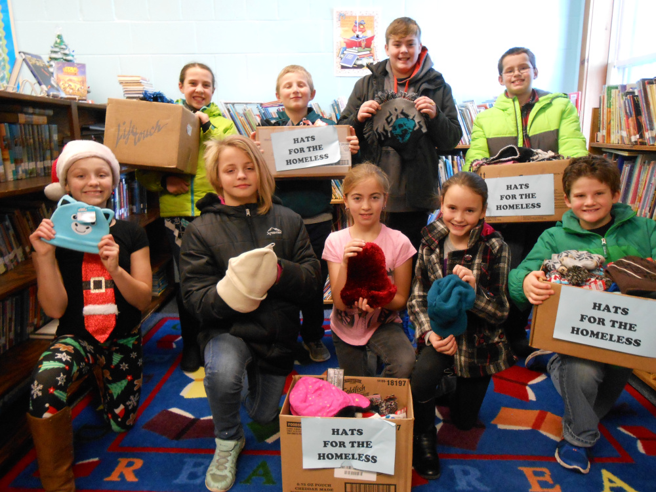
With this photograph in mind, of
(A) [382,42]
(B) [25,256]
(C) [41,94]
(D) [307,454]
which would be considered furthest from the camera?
(A) [382,42]

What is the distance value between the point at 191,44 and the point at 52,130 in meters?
1.26

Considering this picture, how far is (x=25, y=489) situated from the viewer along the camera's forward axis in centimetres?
147

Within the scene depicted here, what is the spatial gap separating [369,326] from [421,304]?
225 mm

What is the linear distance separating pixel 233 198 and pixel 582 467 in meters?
1.57

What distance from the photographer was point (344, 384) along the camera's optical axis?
61.2 inches

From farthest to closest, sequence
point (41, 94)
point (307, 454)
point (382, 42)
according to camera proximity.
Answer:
1. point (382, 42)
2. point (41, 94)
3. point (307, 454)

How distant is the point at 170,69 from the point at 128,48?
32cm

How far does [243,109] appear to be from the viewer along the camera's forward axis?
10.0 ft

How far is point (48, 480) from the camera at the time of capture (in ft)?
4.63

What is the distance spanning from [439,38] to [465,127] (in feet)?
2.20

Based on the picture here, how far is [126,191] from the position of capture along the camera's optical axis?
110 inches

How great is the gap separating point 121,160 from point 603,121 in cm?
254

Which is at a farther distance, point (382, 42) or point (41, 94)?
point (382, 42)

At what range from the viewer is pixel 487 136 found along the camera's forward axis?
7.17 feet

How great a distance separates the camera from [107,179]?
5.51 feet

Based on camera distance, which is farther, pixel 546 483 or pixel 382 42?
pixel 382 42

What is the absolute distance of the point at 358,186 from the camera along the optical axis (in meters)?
1.66

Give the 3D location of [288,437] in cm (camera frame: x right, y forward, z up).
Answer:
(-12, 131, -57)

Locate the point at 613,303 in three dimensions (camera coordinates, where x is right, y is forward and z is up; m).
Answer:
(0.89, 1.36, -0.18)

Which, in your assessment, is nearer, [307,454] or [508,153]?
[307,454]

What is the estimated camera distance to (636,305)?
1339 millimetres

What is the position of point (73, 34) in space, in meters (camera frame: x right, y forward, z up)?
(-1.77, 3.04, 1.47)
